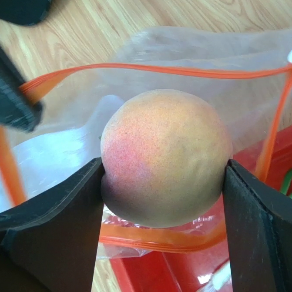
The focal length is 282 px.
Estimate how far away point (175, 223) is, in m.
0.127
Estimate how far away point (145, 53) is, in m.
0.351
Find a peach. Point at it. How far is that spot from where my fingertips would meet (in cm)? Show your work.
Where the fingertips would meet: pixel (160, 166), depth: about 14.9 cm
Peach: pixel (164, 152), depth: about 11.7 cm
Ahead = object depth - fingertip depth = 11.7 - 14.9 = -3.2 cm
Right of the fingertips: about 0.2 cm
Down from the fingertips: about -1.0 cm
Distance = sqrt(ahead^2 + right^2 + down^2) = sqrt((-3.2)^2 + 0.2^2 + (-1.0)^2) = 3.4 cm
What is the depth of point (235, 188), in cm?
11.4
